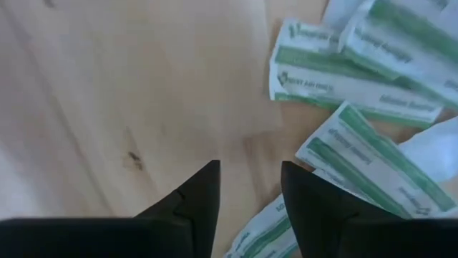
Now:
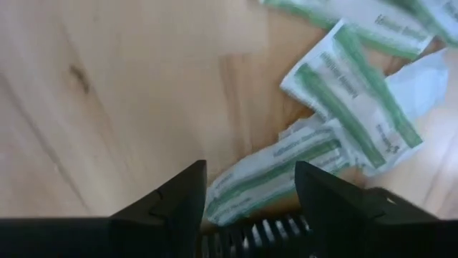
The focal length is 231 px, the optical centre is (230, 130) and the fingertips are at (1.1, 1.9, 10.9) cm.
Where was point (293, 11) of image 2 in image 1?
[302, 100]
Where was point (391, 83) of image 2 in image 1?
[405, 149]
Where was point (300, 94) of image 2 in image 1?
[314, 163]
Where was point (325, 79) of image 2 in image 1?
[337, 149]
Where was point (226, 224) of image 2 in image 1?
out of view
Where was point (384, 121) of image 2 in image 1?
[406, 184]
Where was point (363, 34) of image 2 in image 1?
[369, 111]
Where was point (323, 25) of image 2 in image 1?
[330, 108]
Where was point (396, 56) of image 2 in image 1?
[407, 126]
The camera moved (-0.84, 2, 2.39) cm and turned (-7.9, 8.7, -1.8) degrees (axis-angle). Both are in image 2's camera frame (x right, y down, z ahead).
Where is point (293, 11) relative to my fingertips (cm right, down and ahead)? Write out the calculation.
Same point in image 1: (302, 100)
Lens distortion: small
Without the rotation = (302, 100) rotated by (7.9, -8.7, 1.8) degrees = (268, 70)
Parallax in y = 70 - 11 = 59 px
Pixels from centre = 70 - 130 = -60 px
Depth = (focal length * move down - pixels from centre * move ahead) / parallax = (231 * 2 - (-60) * 2.39) / 59 = (462 - (-143.4)) / 59 = 605.4 / 59 = 10.3 cm
Right of the camera = (x - centre x) * depth / focal length = (293 - 230) * 10.3 / 231 = 2.8 cm
Down from the camera = (y - centre y) * depth / focal length = (11 - 130) * 10.3 / 231 = -5.3 cm
Offset = (right, down, depth) - fingertips = (2.8, -5.3, 10.3) - (1.1, 1.9, 10.9) = (1.7, -7.2, -0.6) cm
If I closed now, would that point be between the fingertips? no
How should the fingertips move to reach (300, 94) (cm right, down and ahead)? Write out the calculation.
Same point in image 1: (314, 163)
Lens distortion: small
Without the rotation = (314, 163) rotated by (7.9, -8.7, 1.8) degrees = (275, 132)
Parallax in y = 132 - 94 = 38 px
Pixels from centre = 132 - 130 = 2 px
Depth = (focal length * move down - pixels from centre * move ahead) / parallax = (231 * 2 - 2 * 2.39) / 38 = (462 - 4.78) / 38 = 457.22 / 38 = 12.0 cm
Right of the camera = (x - centre x) * depth / focal length = (300 - 230) * 12.0 / 231 = 3.6 cm
Down from the camera = (y - centre y) * depth / focal length = (94 - 130) * 12.0 / 231 = -1.9 cm
Offset = (right, down, depth) - fingertips = (3.6, -1.9, 12.0) - (1.1, 1.9, 10.9) = (2.5, -3.8, 1.1) cm
If I closed now, would that point be between the fingertips? no
